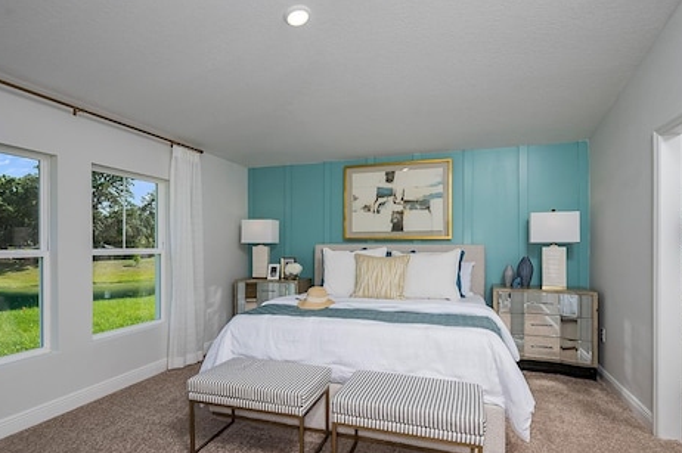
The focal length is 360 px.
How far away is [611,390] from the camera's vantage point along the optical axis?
10.1 feet

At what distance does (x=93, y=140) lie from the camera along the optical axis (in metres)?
3.14

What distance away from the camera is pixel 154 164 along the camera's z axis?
3.77 metres

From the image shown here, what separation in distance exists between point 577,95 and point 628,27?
88 cm

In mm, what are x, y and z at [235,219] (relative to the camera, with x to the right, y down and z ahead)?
(-1478, -86, 5018)

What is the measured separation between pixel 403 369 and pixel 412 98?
2.07 m

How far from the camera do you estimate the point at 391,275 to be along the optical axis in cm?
360

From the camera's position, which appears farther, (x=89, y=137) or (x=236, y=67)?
(x=89, y=137)

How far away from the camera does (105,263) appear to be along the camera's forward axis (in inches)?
131

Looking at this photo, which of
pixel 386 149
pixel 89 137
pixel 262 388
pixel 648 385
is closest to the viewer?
pixel 262 388

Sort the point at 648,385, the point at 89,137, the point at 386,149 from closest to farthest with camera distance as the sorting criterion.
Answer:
the point at 648,385
the point at 89,137
the point at 386,149

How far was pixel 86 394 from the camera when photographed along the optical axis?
2.86 meters

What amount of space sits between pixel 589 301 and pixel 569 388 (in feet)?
2.85

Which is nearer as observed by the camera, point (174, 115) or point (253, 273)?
point (174, 115)

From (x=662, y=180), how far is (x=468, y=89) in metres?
1.37

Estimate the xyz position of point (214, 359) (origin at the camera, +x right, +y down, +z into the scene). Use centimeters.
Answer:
(-93, 98, 258)

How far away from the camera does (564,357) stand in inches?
140

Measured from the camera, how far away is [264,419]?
2435 millimetres

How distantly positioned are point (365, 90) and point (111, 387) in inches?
131

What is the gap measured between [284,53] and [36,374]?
2.88m

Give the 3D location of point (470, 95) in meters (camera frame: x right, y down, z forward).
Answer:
(1.01, -1.02, 2.92)

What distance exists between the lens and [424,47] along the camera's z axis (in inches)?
88.4

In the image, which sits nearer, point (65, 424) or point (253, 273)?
point (65, 424)
